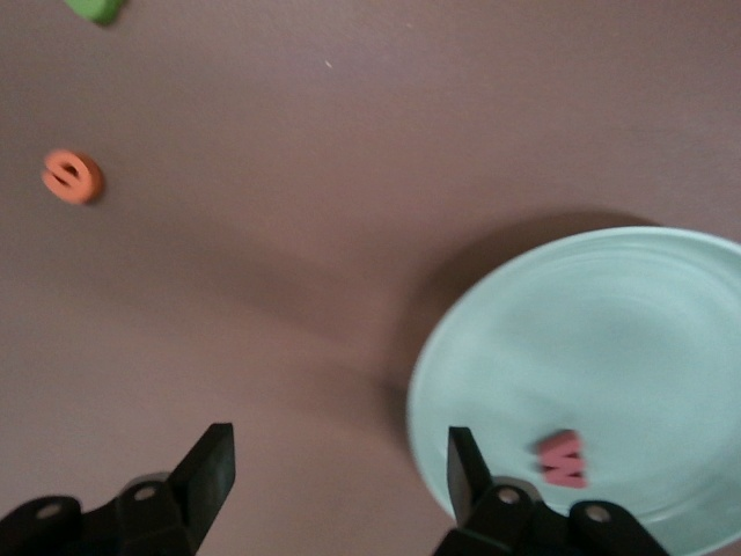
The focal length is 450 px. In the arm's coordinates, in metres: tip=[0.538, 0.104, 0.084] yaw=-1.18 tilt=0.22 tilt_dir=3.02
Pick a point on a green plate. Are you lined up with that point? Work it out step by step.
Green plate: pixel (648, 324)
Where the gripper would land: (369, 339)
Offset right in the image ≈ 0.142 m
Offset up in the image ≈ 0.015 m
Image right, in the arm's axes = (cos(yaw), sin(yaw)) = (cos(-1.18), sin(-1.18)) = (0.381, -0.925)
Image up, in the arm's axes = (-sin(yaw), cos(yaw)) = (0.925, 0.381)
Move = offset right * image right + offset up * image up = 0.142 * (0.381, -0.925) + 0.015 * (0.925, 0.381) = (0.068, -0.126) m
Goal = tip + move = (0.538, 0.104) + (0.068, -0.126) = (0.606, -0.022) m
Length of the move = sqrt(0.068^2 + (-0.126)^2) = 0.143 m
Lined up (within 0.02 m)? 0.143 >= 0.02, so no
